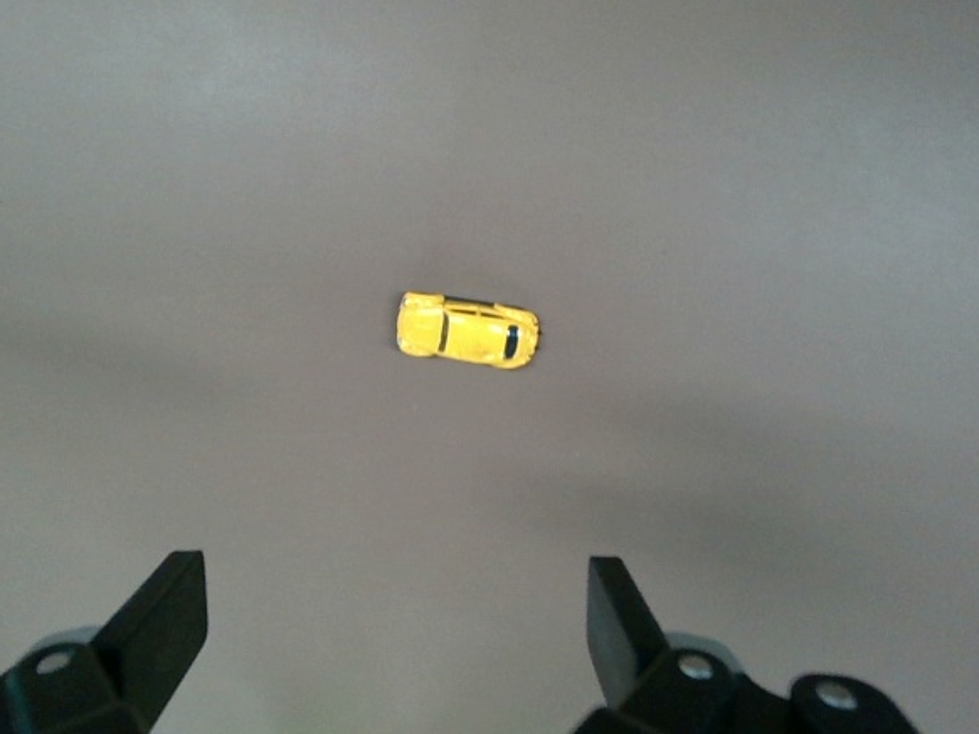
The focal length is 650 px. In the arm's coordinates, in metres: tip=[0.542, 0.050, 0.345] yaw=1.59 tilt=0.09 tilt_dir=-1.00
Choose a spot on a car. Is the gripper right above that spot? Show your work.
Car: pixel (468, 330)
Where the gripper would land: (457, 345)
Offset right in the image ≈ 0.007 m
Offset up in the image ≈ 0.011 m
Image right, in the arm's axes = (cos(yaw), sin(yaw)) = (cos(1.59), sin(1.59)) = (-0.019, 1.000)
Image up, in the arm's axes = (-sin(yaw), cos(yaw)) = (-1.000, -0.019)
Move = offset right × image right + offset up × image up = 0.007 × (-0.019, 1.000) + 0.011 × (-1.000, -0.019) = (-0.011, 0.007) m
Target = tip + move = (0.542, 0.050) + (-0.011, 0.007) = (0.531, 0.057) m
Distance to move = √((-0.011)² + 0.007²) = 0.013 m
Lined up (within 0.02 m)? 0.013 < 0.02, so yes
